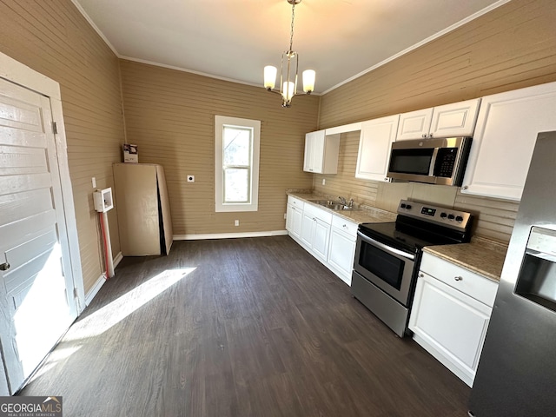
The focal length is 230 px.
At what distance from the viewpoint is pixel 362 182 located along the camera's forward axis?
3.53m

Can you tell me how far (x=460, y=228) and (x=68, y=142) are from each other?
3.71m

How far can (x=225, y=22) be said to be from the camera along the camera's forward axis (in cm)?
238

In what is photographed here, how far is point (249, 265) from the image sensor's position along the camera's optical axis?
3.50 meters

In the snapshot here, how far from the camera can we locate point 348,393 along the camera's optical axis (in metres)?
1.61

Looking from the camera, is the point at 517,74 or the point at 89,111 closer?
the point at 517,74

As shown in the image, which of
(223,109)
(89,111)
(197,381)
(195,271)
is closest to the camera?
(197,381)

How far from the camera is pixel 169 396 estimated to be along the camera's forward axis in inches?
59.9

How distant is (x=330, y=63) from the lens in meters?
3.23

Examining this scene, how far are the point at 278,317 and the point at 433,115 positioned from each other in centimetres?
251

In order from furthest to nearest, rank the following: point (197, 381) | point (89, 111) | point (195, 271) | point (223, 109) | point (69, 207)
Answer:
point (223, 109) → point (195, 271) → point (89, 111) → point (69, 207) → point (197, 381)

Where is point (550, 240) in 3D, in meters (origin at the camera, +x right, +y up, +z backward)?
(1.36, -0.16, -1.13)

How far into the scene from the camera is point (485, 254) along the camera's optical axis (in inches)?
71.8

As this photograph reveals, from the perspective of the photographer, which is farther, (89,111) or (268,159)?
(268,159)

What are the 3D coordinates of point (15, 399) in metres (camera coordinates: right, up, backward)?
(-1.63, -1.19, -1.41)

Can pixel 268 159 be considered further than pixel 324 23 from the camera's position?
Yes

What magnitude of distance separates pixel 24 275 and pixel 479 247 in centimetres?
352

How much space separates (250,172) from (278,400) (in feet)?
12.0

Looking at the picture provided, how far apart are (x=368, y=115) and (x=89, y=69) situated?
3.58 m

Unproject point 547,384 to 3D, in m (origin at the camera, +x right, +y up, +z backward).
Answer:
(1.37, -0.89, -1.16)

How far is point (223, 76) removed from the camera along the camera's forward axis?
13.0 ft

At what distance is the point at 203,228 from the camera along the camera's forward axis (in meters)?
4.45

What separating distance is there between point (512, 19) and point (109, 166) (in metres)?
4.52
